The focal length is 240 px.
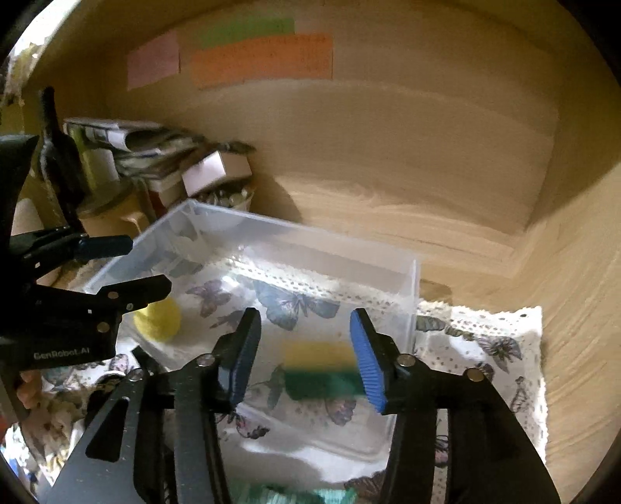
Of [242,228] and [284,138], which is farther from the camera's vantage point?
[284,138]

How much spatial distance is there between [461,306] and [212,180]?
13.39 inches

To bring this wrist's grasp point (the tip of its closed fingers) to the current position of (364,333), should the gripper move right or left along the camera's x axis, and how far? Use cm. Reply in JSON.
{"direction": "right", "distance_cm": 2.4}

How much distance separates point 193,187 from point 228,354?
27.3cm

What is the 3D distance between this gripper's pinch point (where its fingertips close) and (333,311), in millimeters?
109

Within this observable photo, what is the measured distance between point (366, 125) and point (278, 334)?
25.6cm

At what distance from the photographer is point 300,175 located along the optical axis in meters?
0.33

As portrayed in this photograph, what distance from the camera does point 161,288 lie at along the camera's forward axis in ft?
0.44

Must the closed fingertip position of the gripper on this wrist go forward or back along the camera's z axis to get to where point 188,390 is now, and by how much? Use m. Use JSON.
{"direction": "back", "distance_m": 0.071}

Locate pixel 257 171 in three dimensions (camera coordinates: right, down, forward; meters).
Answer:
(-0.071, -0.128, 0.337)

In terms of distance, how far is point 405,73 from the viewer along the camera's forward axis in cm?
19.7

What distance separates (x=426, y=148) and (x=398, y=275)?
16.8 centimetres

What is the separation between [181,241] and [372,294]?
8.81 inches

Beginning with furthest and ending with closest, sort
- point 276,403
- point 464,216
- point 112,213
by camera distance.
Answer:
point 464,216 > point 112,213 > point 276,403

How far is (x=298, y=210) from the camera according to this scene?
14.14 inches

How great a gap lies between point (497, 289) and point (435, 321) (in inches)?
5.54

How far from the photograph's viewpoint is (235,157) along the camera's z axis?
0.30 meters

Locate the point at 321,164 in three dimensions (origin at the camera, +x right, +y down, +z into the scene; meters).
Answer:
(0.022, -0.124, 0.306)

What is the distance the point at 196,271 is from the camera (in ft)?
0.89

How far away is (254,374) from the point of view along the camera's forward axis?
182 millimetres

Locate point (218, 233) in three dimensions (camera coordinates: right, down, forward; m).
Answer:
(-0.102, -0.028, 0.270)

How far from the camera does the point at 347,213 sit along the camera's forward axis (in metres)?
0.34

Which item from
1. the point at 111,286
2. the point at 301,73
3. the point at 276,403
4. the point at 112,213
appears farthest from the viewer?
the point at 301,73

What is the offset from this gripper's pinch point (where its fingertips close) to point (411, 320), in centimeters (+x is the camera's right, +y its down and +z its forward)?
(6.8, 0.5, 1.0)

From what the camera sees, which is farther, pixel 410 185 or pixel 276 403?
pixel 410 185

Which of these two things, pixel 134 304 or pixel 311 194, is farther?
pixel 311 194

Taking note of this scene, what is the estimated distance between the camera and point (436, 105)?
208mm
